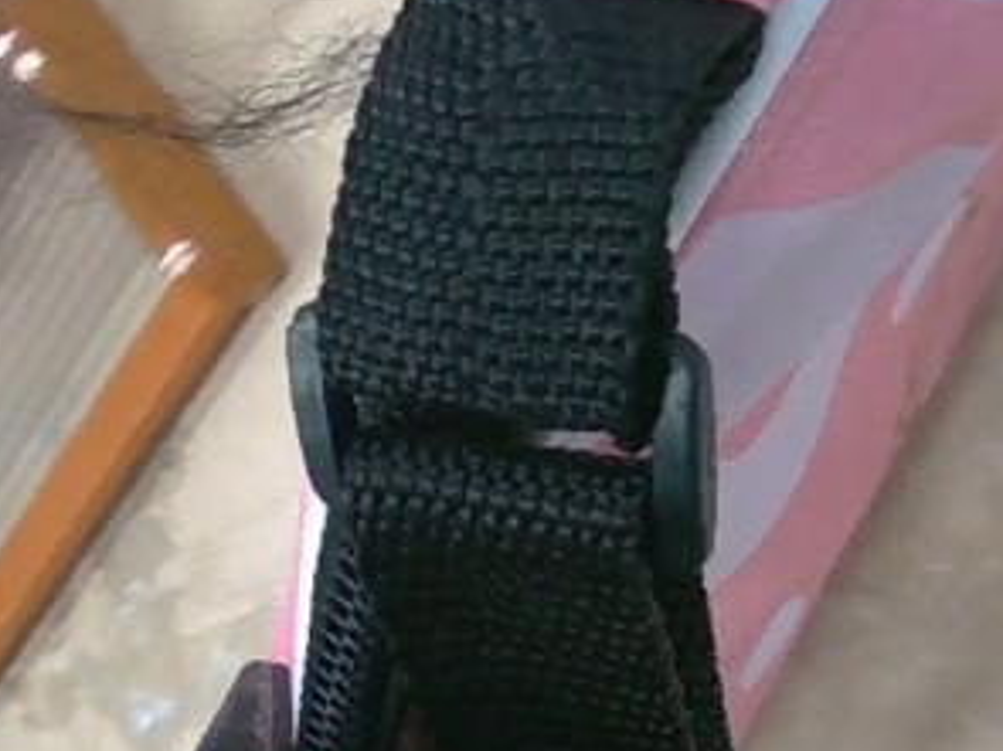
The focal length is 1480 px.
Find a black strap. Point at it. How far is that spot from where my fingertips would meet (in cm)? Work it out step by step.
Where the fingertips would meet: pixel (338, 695), depth ≈ 15.0 cm
Black strap: pixel (501, 375), depth ≈ 9.2 cm
Forward = object depth - fingertip depth = 9.2 - 15.0 = -5.8 cm
Right of the fingertips ≈ 1.1 cm
Down from the fingertips ≈ -2.6 cm
Distance = sqrt(forward^2 + right^2 + down^2) = sqrt((-5.8)^2 + 1.1^2 + (-2.6)^2) = 6.5 cm
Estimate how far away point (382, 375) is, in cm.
9.5
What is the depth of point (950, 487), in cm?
29.1
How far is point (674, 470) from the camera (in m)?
0.094
